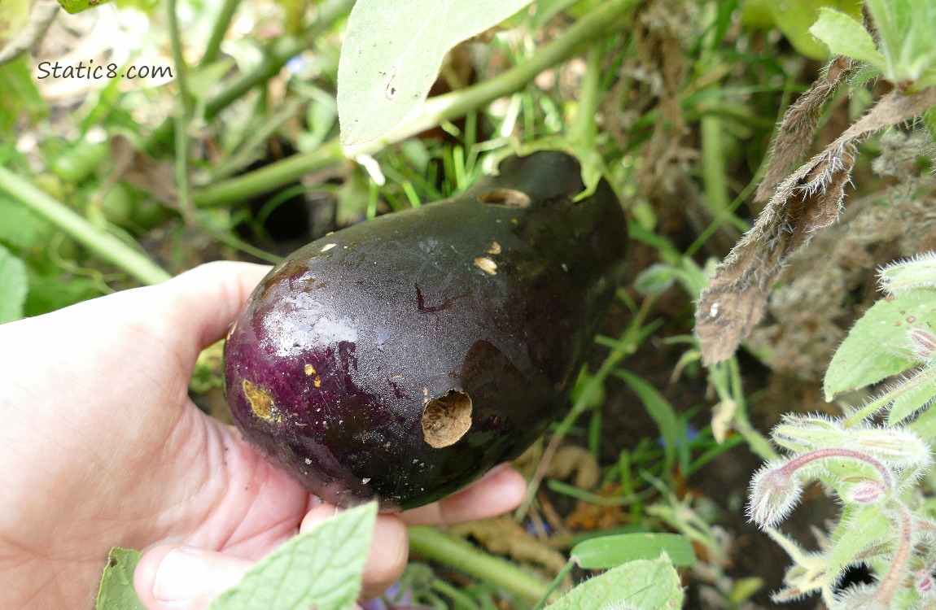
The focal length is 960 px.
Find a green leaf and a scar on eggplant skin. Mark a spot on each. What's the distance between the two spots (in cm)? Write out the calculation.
Green leaf: pixel (632, 549), depth ~ 30.9 cm
Scar on eggplant skin: pixel (447, 418), depth ~ 28.1 cm
Difference across the image ~ 7.4 cm
Depth difference = 30.9 - 28.1 = 2.8 cm
Total distance = sqrt(difference across the image**2 + depth difference**2) = sqrt(7.4**2 + 2.8**2) = 7.9 cm
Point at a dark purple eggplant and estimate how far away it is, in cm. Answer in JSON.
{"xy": [426, 337], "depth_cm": 27.6}
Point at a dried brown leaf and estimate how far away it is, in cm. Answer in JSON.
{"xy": [801, 124], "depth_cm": 27.1}
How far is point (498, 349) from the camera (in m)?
0.28
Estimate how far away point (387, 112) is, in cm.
23.3
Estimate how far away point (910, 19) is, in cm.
21.2
